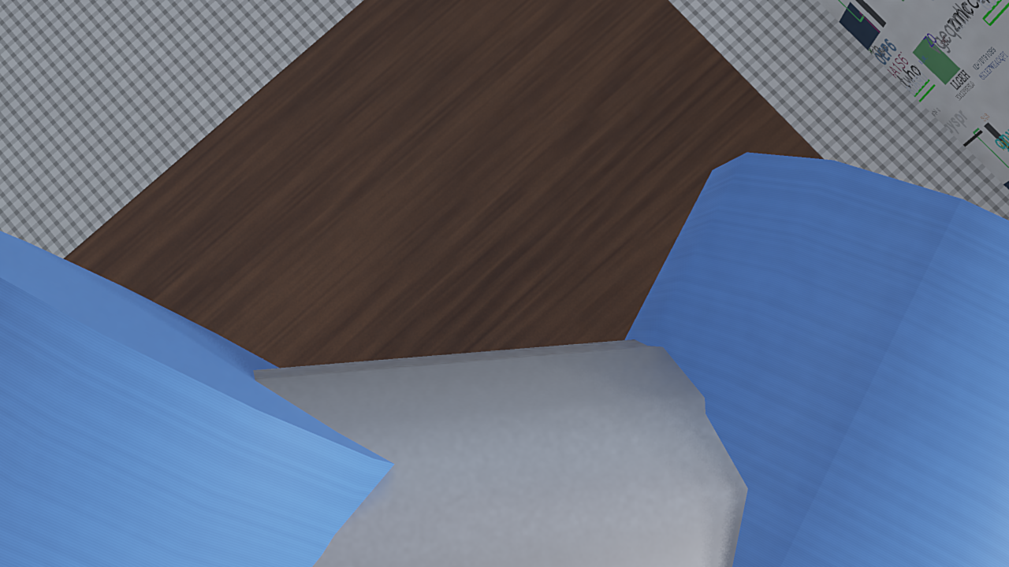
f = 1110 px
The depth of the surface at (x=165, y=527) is 15 cm.
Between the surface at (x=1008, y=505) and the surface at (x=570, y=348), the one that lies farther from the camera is the surface at (x=570, y=348).
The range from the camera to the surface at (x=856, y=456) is 18 cm.
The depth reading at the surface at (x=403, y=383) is 19 cm.
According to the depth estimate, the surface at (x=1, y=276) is 15 cm from the camera.
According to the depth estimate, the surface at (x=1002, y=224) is 18 cm from the camera.
